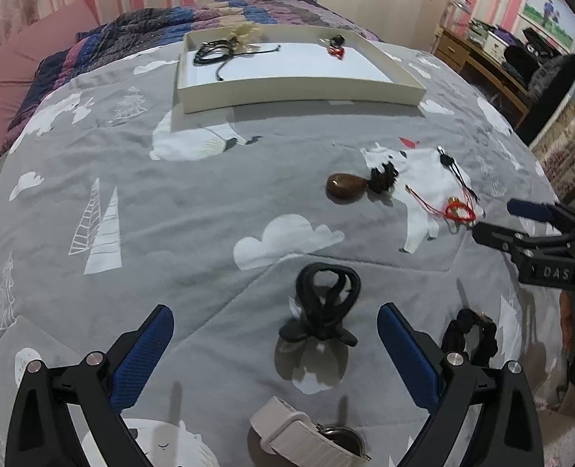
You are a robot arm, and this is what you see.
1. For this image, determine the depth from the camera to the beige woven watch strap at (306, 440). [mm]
87
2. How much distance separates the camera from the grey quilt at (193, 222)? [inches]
7.0
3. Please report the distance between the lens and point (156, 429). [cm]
10.6
